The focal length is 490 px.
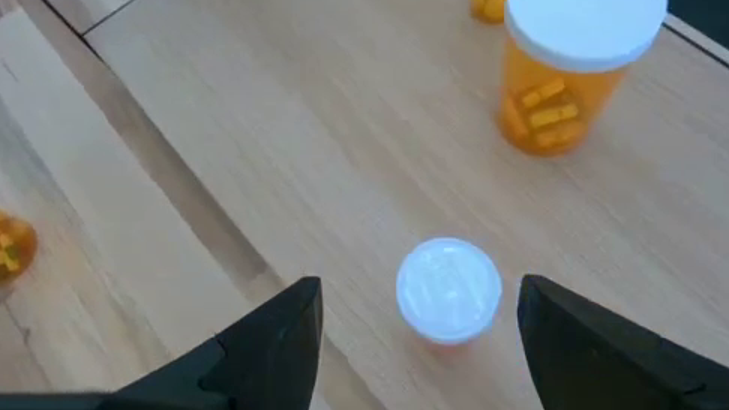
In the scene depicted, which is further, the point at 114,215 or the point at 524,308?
the point at 114,215

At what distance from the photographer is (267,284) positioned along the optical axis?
0.791ft

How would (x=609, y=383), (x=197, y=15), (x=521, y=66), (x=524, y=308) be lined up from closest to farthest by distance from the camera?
(x=609, y=383), (x=524, y=308), (x=521, y=66), (x=197, y=15)

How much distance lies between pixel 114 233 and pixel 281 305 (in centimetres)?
21.2

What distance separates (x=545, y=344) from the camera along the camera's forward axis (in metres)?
0.090

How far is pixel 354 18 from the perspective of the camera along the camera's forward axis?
0.775 feet

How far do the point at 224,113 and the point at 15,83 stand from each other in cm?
18.4

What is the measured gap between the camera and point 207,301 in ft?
0.796

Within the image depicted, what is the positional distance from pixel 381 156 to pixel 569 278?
88 millimetres

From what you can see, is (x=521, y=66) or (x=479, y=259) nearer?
(x=479, y=259)

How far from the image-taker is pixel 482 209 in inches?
7.53

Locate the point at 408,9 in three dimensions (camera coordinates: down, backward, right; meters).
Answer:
(-0.093, -0.233, 0.021)

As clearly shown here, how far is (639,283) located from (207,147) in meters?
0.185

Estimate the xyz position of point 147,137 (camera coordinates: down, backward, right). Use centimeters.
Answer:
(-3.9, -28.5, -12.5)

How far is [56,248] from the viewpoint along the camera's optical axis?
0.267 meters

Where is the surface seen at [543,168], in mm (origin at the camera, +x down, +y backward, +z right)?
(-14, -193, 72)

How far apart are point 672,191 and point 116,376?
0.259 metres

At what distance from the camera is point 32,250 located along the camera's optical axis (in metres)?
0.266

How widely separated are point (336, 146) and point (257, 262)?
7.6 centimetres

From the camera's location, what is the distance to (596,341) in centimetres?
7.2

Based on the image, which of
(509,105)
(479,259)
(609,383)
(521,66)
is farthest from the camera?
(509,105)

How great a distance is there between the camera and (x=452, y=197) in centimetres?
19.5

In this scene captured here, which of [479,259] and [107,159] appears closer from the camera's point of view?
[479,259]
